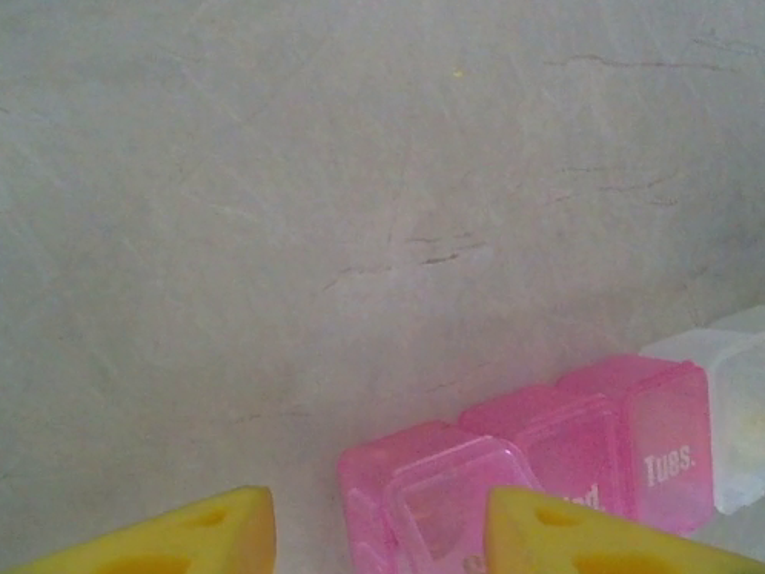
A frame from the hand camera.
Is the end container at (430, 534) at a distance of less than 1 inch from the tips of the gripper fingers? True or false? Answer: true
